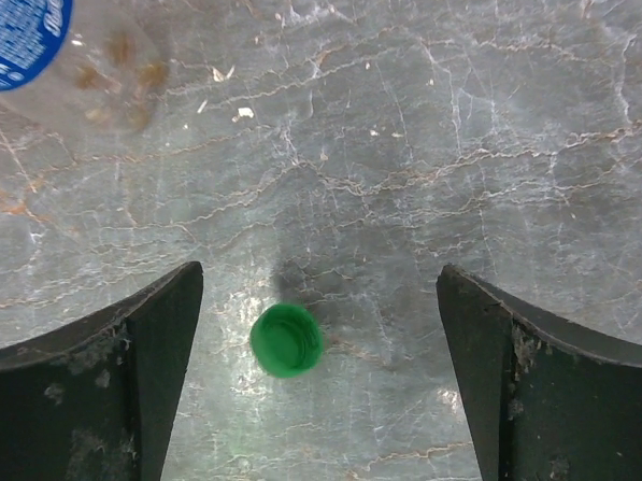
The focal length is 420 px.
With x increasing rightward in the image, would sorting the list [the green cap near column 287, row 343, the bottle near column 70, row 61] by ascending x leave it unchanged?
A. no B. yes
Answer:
A. no
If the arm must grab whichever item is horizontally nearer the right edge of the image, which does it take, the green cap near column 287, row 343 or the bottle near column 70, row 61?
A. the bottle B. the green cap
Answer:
B. the green cap
